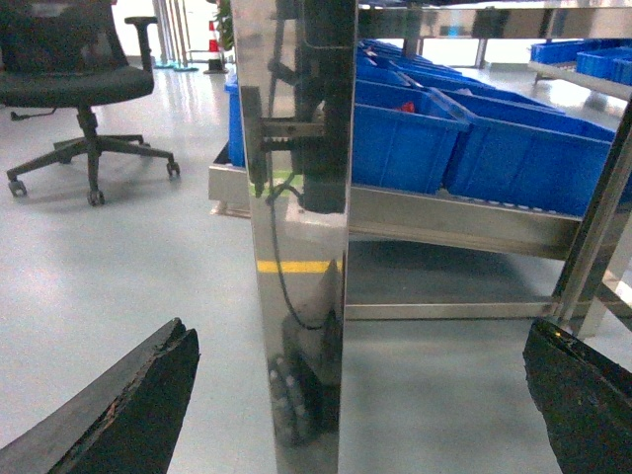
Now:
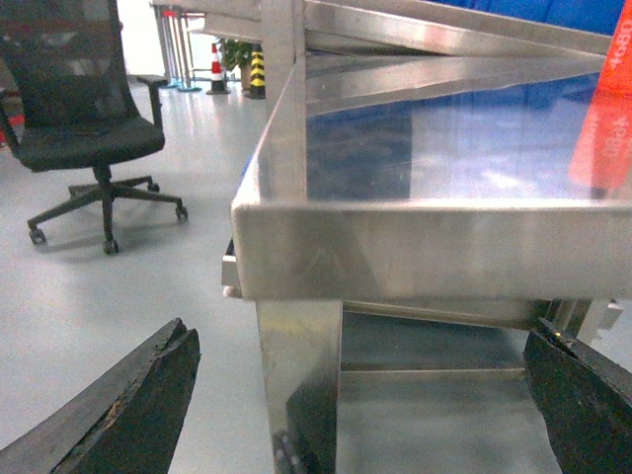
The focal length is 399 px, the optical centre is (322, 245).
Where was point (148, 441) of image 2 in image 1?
on the gripper
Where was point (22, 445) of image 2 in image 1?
on the gripper
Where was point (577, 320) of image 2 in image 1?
[611, 232]
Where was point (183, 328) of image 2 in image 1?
on the gripper
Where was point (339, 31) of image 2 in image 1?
out of view
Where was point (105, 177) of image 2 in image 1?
[89, 123]
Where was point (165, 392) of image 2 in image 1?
on the gripper
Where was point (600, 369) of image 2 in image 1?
on the gripper
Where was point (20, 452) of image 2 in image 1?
on the gripper
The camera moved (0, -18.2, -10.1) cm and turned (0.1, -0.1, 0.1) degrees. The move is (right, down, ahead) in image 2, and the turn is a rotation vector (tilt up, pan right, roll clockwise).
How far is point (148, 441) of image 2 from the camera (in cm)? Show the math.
Same point in image 1: it moves with the camera, so can't triangulate
Depth by eye ≈ 7.7 cm
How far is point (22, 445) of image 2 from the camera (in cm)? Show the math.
Same point in image 1: it moves with the camera, so can't triangulate
Depth by eye ≈ 6.0 cm
